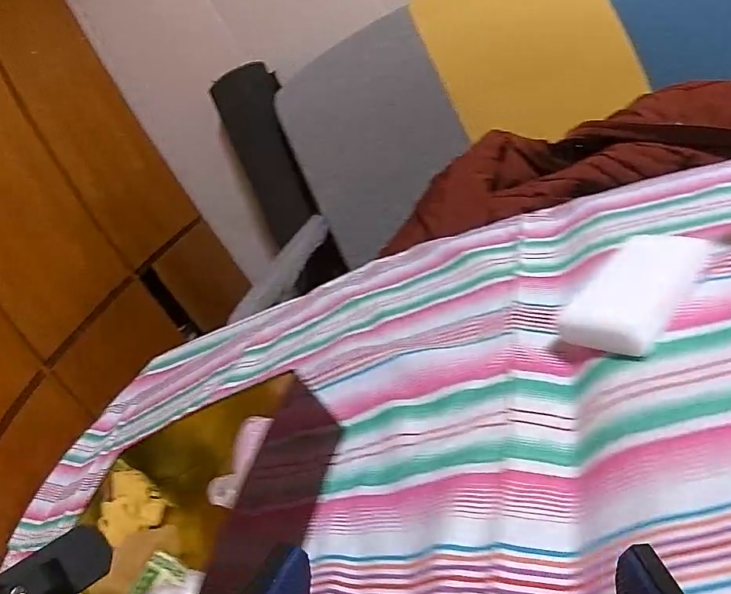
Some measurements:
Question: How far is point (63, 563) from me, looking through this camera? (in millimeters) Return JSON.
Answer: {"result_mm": 114}

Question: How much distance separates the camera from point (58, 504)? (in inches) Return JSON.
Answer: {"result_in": 24.6}

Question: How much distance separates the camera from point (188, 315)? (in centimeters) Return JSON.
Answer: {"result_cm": 127.8}

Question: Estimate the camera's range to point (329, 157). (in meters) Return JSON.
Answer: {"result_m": 1.073}

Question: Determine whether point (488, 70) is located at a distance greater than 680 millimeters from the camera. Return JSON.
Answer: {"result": true}

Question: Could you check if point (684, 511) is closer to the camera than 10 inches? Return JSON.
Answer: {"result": true}

